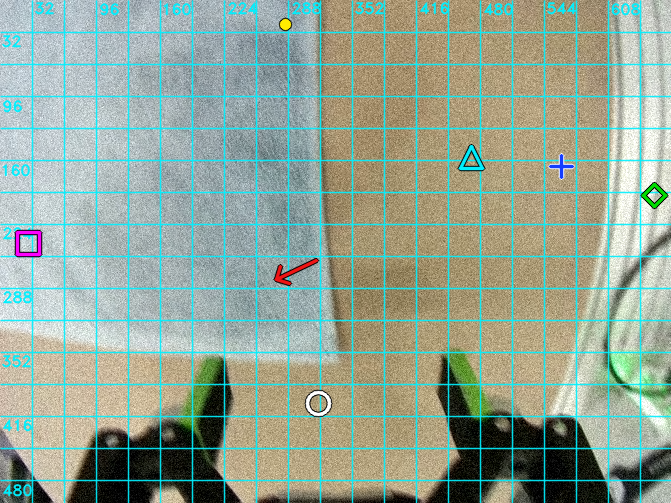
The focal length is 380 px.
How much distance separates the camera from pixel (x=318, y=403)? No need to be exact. I'd say 23 centimetres.
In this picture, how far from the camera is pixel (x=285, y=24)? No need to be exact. Pixel (x=285, y=24) sits about 15 centimetres away.
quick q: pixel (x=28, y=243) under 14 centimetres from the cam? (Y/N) N
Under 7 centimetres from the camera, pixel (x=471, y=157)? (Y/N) N
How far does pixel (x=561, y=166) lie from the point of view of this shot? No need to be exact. The camera is 16 centimetres from pixel (x=561, y=166).
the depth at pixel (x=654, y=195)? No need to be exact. The camera is 28 centimetres from pixel (x=654, y=195).
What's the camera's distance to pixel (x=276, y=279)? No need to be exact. Maybe 20 centimetres.
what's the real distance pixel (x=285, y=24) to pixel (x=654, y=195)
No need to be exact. About 37 centimetres.
